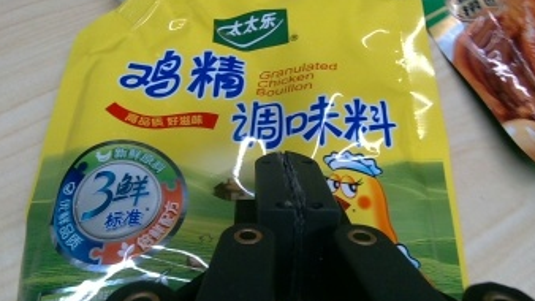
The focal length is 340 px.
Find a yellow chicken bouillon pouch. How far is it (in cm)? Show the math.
Pixel: (244, 64)
Edge pixels: (39, 171), (442, 117)
Apparent size = sqrt((442 - 39)^2 + (171 - 117)^2) = 407 px
Actual size: about 16.3 cm
Distance = focal length * actual size / apparent size = 340 * 16.3 / 407 = 13.6 cm
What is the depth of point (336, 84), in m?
0.143
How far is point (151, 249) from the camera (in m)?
0.099
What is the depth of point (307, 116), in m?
0.128
